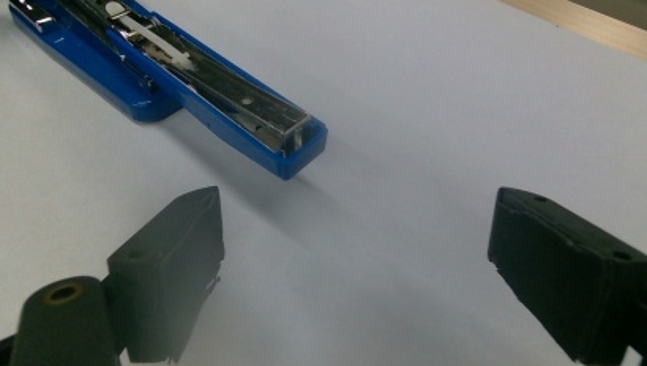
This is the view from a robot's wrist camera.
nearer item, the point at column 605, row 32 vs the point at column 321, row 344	The point at column 321, row 344
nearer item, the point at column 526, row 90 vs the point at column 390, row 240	The point at column 390, row 240
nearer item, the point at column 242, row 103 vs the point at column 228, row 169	The point at column 242, row 103
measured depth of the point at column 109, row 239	13.2 cm
